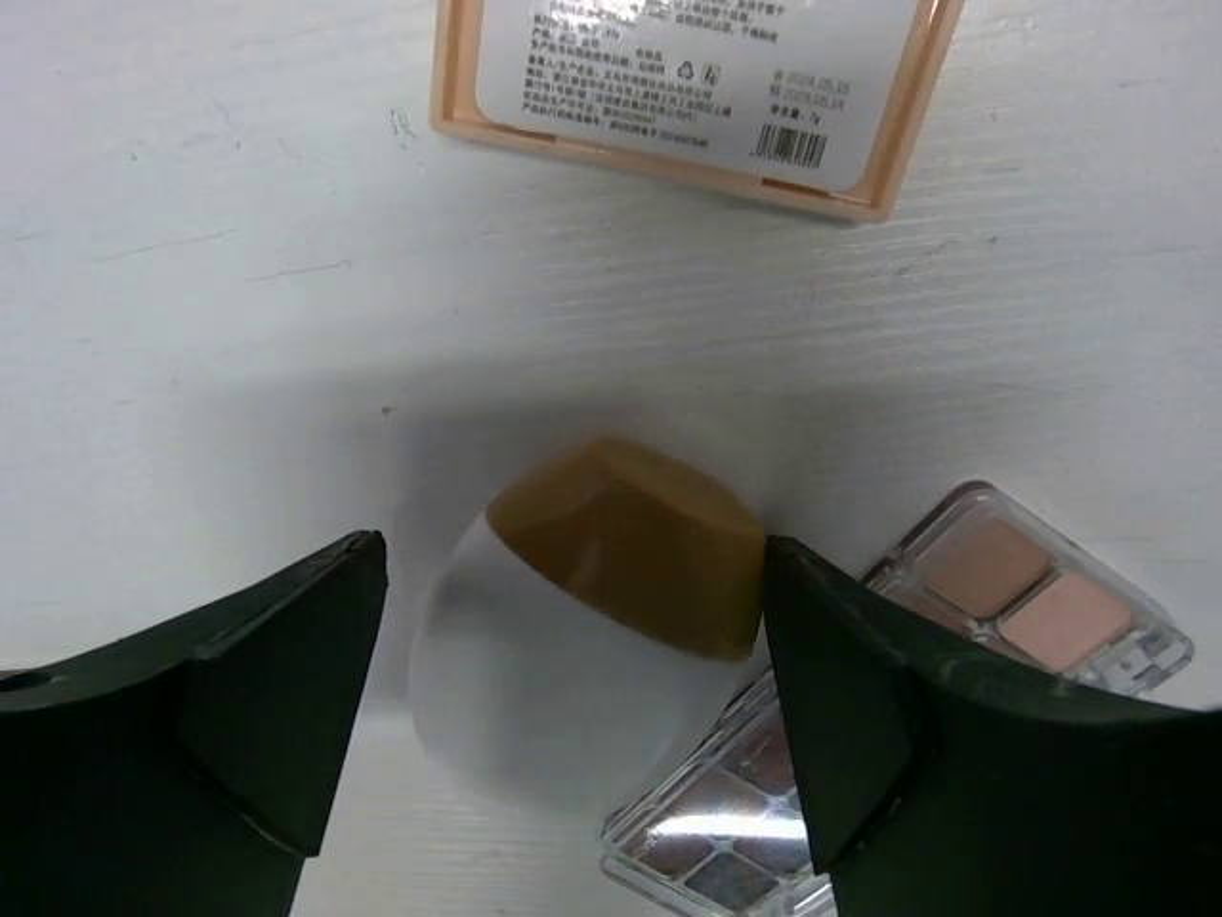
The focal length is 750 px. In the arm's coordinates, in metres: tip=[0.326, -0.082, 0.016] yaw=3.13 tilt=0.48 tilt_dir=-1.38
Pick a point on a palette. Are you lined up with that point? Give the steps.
Palette: at (982, 568)
Where the gripper would land: (569, 550)
Gap right in the image ≈ 0.079 m
Gap up in the image ≈ 0.001 m
Image right, in the arm's axes = (cos(yaw), sin(yaw)) = (cos(3.13), sin(3.13)) = (-1.000, 0.012)
Image up, in the arm's axes = (-sin(yaw), cos(yaw)) = (-0.012, -1.000)
Move = gap right · image right + gap up · image up = 0.079 · (-1.000, 0.012) + 0.001 · (-0.012, -1.000) = (-0.079, 0.000) m
Target = tip + move = (0.326, -0.082) + (-0.079, 0.000) = (0.247, -0.082) m
Distance to move = √((-0.079)² + 0.000²) = 0.079 m
Lined up (within 0.02 m)? 0.079 ≥ 0.02, so no
